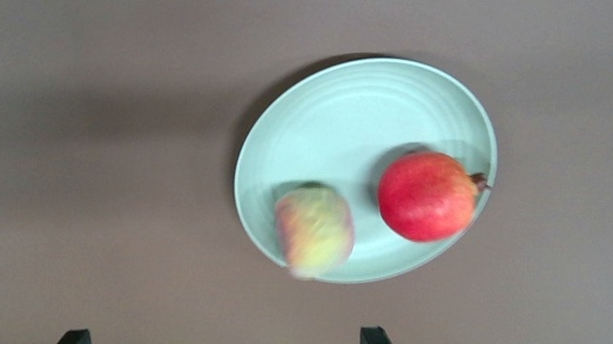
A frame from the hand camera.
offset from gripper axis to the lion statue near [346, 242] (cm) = Not in this picture.
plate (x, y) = [348, 122]
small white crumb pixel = Not in frame.
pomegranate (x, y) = [426, 196]
